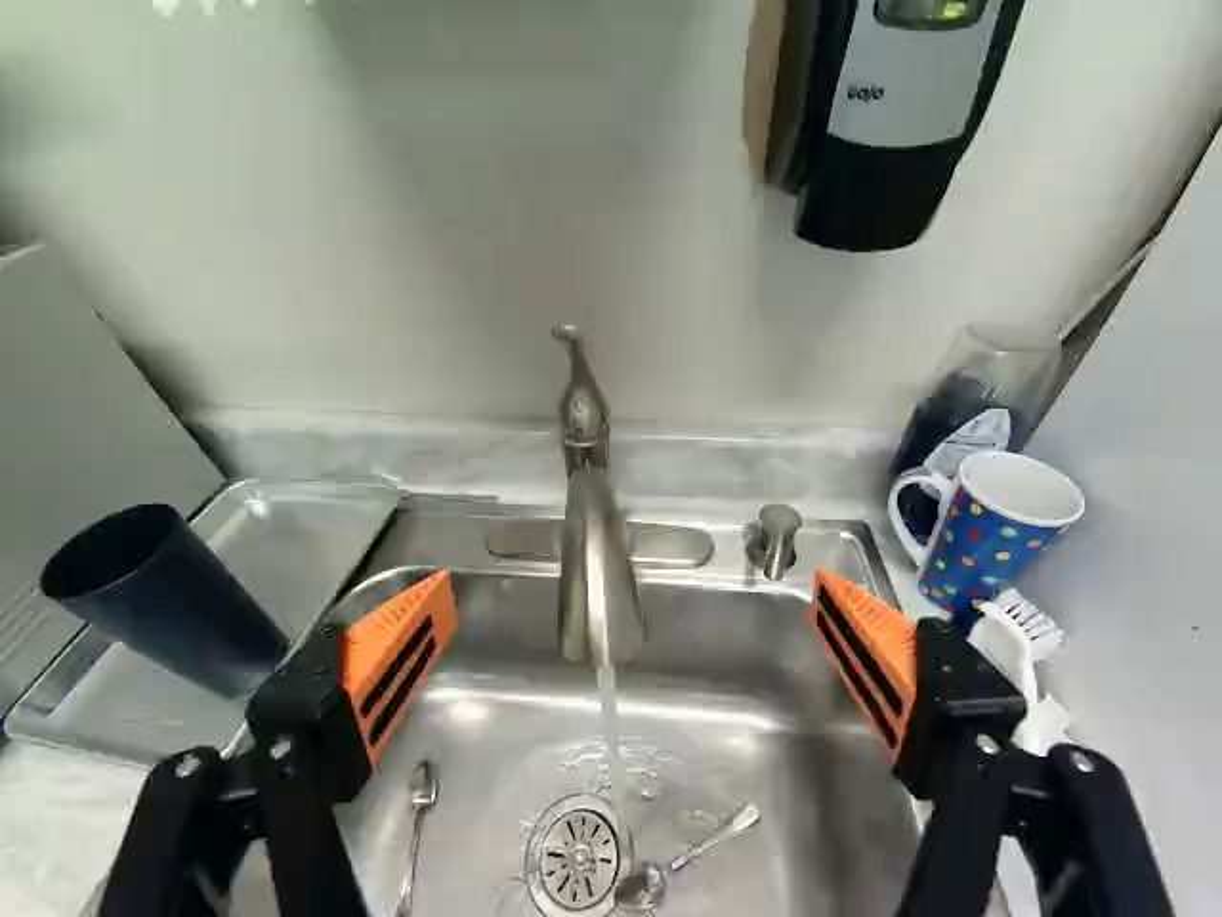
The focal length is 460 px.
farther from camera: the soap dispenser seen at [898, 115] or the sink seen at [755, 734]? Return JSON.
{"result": "sink"}

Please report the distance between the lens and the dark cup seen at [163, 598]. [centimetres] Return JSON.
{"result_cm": 32.1}

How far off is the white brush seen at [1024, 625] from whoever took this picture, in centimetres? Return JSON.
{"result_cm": 38.7}

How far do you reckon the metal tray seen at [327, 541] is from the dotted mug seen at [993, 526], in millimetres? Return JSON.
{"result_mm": 671}

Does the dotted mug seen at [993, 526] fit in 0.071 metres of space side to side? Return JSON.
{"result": false}

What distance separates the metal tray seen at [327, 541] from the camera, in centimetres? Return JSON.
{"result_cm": 53.8}

